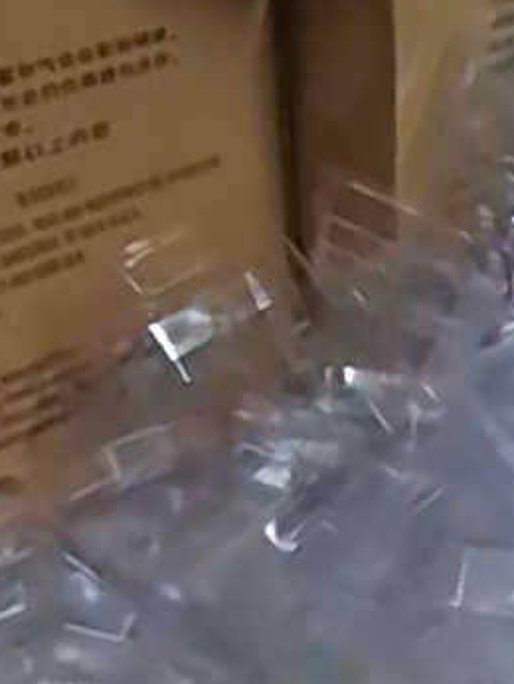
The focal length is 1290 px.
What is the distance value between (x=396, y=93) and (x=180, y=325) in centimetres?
14.7

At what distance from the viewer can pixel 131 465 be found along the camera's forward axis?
58.7 cm

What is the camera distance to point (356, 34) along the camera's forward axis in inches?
23.82

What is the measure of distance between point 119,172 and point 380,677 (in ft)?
0.829

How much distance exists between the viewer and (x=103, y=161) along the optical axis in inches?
23.15

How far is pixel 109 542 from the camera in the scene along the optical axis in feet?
1.928

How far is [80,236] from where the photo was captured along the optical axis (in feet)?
1.948

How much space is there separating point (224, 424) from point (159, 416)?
0.033 m

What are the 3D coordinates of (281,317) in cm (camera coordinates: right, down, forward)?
(1.2, -1.2, 61.3)

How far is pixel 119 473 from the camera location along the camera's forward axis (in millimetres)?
586

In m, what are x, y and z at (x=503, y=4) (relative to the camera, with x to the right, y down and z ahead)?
(0.120, -0.165, 0.623)

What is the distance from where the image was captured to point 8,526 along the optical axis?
560 millimetres

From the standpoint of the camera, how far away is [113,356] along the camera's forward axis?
2.038 feet

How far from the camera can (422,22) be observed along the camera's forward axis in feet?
1.910

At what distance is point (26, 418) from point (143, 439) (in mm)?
61

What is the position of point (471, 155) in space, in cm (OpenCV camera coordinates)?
(10.9, -9.5, 65.1)

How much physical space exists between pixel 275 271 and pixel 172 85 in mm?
100

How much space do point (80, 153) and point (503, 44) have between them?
0.215 m
